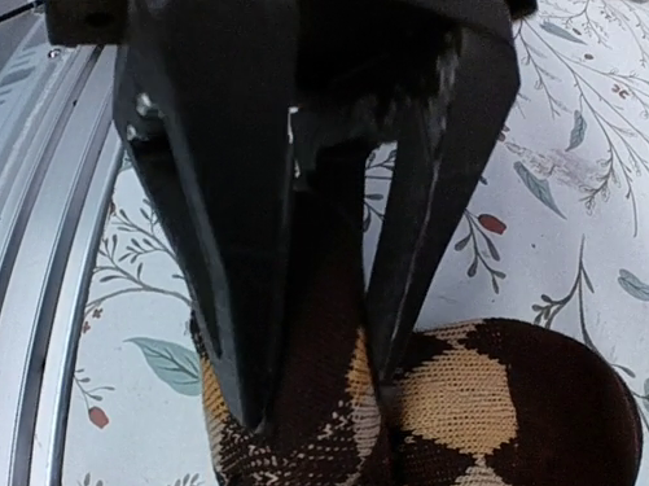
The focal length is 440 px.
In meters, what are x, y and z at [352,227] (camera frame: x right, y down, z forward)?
(0.007, -0.004, 0.102)

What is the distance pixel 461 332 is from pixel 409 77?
0.227 feet

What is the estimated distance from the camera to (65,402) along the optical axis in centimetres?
12.5

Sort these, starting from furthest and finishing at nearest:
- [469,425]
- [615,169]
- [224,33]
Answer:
[615,169], [469,425], [224,33]

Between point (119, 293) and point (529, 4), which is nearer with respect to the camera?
point (529, 4)

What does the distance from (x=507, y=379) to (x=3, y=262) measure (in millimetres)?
195

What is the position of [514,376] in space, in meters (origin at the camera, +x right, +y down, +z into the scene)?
(0.051, 0.034, 0.106)

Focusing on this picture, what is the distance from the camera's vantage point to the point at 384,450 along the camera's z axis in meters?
0.086

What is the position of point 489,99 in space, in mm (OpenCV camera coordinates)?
(32, -28, 78)

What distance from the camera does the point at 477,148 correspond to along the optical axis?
3.19 inches

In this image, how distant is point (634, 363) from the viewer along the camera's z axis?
128 mm

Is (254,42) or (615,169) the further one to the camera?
(615,169)

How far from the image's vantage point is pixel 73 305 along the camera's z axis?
0.477 ft

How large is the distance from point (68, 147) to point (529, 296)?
0.215m

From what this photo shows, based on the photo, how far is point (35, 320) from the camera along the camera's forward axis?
0.465ft

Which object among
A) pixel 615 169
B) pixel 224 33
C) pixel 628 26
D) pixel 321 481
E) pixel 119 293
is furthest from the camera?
pixel 628 26

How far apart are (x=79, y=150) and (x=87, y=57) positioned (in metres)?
0.092

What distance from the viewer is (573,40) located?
233mm

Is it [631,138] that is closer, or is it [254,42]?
[254,42]

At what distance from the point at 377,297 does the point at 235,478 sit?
0.049 meters

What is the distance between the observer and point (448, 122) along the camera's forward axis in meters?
0.076

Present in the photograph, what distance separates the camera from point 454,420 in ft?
0.328

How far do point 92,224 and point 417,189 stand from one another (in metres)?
0.139
